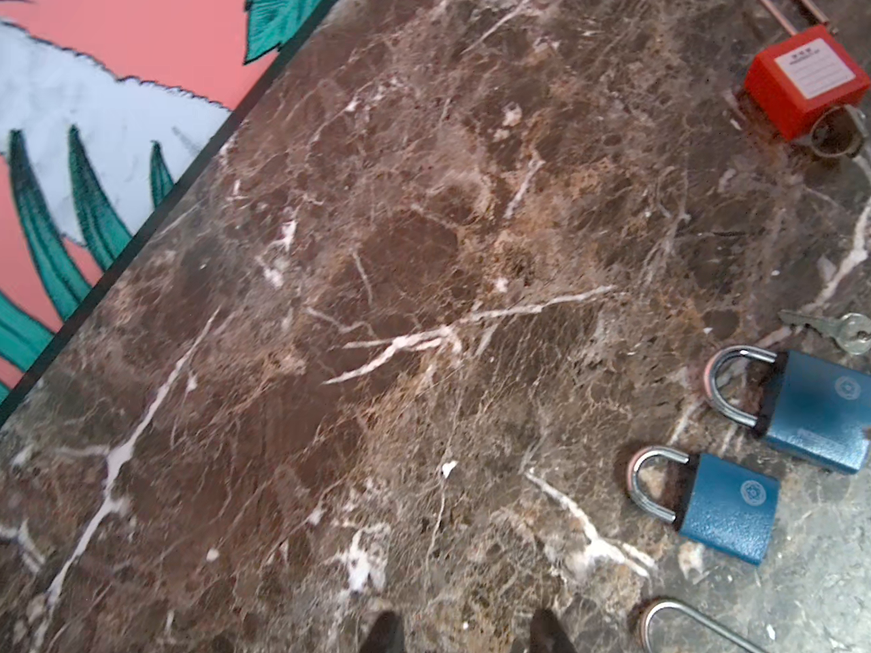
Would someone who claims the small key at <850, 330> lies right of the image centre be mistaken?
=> no
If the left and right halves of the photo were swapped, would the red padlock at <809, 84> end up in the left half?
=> yes
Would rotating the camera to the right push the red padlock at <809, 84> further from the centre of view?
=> no
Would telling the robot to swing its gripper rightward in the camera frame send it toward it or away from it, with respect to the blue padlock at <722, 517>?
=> toward it
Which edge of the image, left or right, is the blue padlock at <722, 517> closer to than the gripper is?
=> right
